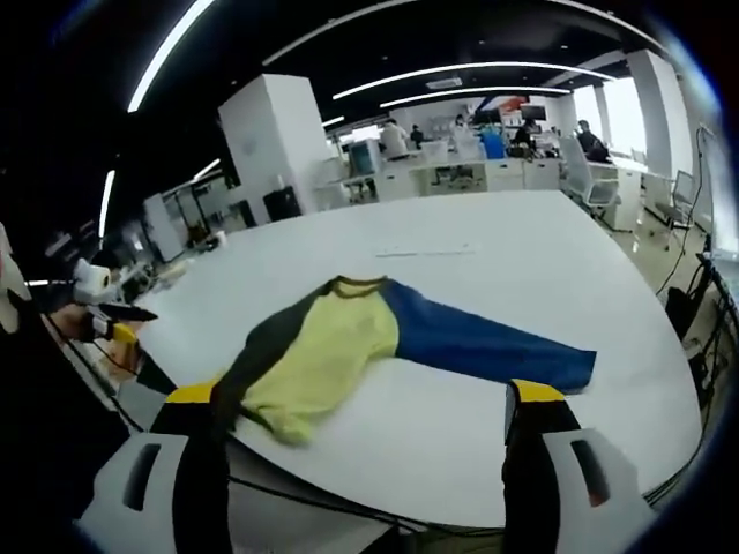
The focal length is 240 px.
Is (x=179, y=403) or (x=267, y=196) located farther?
(x=267, y=196)

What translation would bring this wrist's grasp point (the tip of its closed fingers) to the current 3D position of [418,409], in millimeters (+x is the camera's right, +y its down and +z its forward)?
(58, 114, 150)

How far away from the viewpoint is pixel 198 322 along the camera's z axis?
2.111ft

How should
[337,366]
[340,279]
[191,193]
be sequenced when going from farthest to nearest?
1. [191,193]
2. [340,279]
3. [337,366]

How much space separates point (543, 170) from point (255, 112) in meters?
3.40

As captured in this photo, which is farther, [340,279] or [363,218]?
[363,218]

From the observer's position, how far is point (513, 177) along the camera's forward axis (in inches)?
73.89

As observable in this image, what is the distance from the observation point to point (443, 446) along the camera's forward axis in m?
0.22

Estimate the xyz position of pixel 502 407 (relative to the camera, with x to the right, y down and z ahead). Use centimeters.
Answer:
(17.1, 16.1, 23.6)

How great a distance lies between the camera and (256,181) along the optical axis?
9.953 feet

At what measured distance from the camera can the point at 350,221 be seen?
3.564ft

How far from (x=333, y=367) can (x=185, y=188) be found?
7272 millimetres

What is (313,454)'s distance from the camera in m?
0.25

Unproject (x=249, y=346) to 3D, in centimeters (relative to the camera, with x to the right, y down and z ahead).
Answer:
(-24.2, 14.6, 46.2)

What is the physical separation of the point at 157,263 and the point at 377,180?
19.707 feet

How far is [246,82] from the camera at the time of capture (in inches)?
87.95

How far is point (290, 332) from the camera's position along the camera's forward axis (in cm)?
47.1

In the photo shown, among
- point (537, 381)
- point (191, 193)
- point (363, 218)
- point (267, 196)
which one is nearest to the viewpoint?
point (537, 381)

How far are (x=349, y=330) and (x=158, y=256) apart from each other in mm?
6974

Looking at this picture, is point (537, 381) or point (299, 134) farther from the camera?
point (299, 134)

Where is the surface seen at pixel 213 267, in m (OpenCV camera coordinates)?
(-0.811, -0.056, 1.130)

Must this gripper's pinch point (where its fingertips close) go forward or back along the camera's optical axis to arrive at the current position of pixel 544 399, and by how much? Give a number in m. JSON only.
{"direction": "back", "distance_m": 0.058}

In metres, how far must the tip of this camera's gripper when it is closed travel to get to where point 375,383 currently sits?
0.23

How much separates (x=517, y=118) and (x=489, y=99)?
3.101 feet

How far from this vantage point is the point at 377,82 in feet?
12.93

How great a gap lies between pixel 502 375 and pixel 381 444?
7.19 inches

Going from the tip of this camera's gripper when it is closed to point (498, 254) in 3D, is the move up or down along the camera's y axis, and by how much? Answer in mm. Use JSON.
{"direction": "up", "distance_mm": 112}
